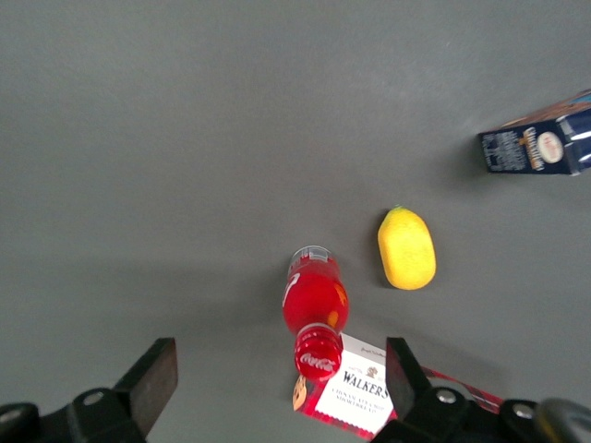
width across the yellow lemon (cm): 5
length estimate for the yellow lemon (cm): 8
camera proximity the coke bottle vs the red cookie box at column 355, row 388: coke bottle
